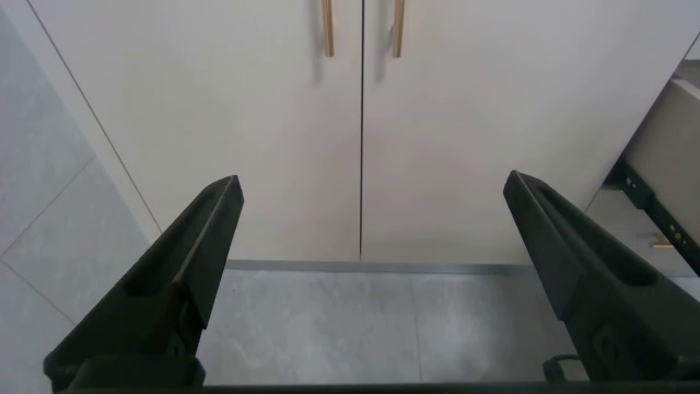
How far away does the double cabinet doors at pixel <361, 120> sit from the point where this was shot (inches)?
20.3 in

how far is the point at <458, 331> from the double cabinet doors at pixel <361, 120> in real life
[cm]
52.8 cm

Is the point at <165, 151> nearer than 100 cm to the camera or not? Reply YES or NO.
YES

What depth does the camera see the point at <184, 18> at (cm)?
41.4 cm

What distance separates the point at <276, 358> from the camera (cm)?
74.3 cm

